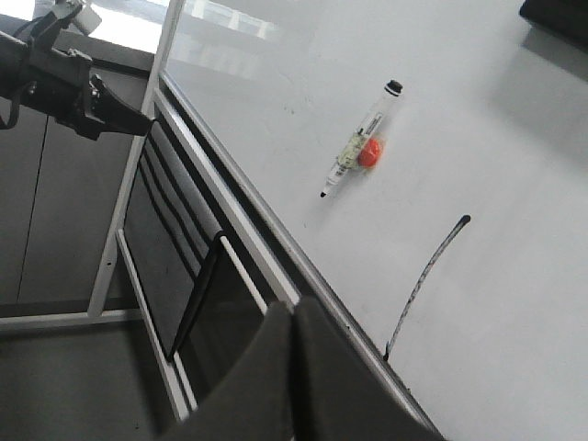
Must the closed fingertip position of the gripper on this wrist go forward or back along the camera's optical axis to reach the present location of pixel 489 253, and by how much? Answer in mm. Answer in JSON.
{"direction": "forward", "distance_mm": 221}

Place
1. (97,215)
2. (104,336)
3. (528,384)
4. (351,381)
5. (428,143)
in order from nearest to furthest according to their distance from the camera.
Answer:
(351,381)
(528,384)
(428,143)
(97,215)
(104,336)

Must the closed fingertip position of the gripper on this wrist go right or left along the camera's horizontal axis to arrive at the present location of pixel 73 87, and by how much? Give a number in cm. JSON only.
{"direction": "left", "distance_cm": 20.5}

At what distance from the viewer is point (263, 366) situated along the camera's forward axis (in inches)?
3.15

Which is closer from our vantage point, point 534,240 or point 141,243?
point 534,240

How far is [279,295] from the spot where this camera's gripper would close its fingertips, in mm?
416

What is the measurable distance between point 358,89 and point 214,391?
42.1cm

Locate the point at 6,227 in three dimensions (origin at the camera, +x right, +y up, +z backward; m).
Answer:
(-0.647, -0.037, -1.010)

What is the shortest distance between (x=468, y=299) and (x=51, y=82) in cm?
40.0

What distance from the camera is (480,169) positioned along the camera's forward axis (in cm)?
34.9

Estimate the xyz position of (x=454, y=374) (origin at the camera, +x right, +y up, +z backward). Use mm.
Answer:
(124, -129, -357)

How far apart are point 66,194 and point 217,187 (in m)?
0.535

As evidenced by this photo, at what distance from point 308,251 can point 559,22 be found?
0.315 m

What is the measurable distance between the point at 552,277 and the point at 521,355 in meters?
0.060

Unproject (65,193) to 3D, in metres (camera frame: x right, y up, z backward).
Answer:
(-0.523, 0.039, -1.022)

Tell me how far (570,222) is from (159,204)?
72.4 cm

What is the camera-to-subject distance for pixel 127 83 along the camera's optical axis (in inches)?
37.30

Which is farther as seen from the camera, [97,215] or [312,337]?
[97,215]

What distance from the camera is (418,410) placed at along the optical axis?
0.372m

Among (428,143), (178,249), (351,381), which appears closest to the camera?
(351,381)

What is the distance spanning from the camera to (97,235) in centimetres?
112.4

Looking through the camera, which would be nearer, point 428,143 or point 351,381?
point 351,381

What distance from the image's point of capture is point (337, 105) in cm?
48.2

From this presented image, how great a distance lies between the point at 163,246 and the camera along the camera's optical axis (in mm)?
839

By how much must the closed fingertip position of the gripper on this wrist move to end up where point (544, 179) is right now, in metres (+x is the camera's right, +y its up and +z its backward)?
(0.168, 0.053, -0.193)

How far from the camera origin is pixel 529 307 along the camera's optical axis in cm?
31.2

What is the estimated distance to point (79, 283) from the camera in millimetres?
1189
